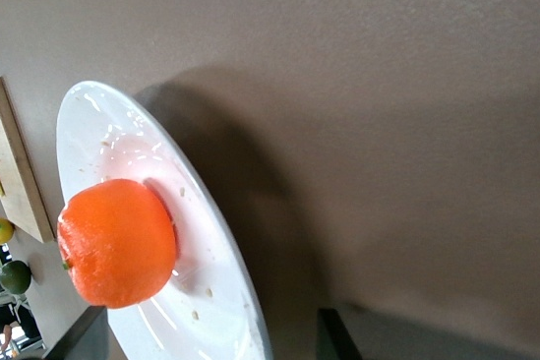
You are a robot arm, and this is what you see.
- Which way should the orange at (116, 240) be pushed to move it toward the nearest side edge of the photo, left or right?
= left
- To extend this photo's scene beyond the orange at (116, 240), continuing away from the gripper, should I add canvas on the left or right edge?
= left
